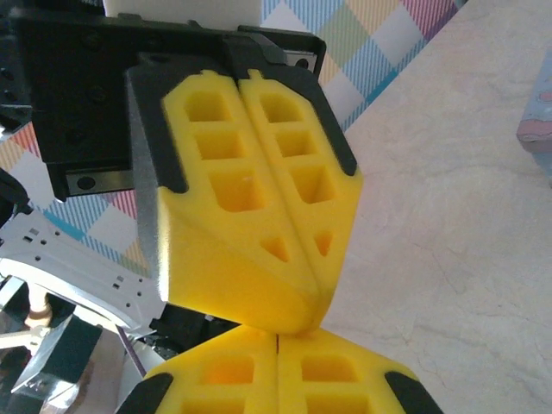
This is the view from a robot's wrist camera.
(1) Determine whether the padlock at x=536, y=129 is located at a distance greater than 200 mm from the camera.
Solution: Yep
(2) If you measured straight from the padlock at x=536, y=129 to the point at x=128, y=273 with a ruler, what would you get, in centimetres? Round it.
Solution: 44 cm
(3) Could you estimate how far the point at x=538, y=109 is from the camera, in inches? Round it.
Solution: 11 in
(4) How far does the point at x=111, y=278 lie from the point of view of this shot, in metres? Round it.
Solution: 0.40 m
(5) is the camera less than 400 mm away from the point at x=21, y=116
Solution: Yep
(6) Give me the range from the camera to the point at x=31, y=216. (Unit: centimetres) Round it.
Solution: 37 cm
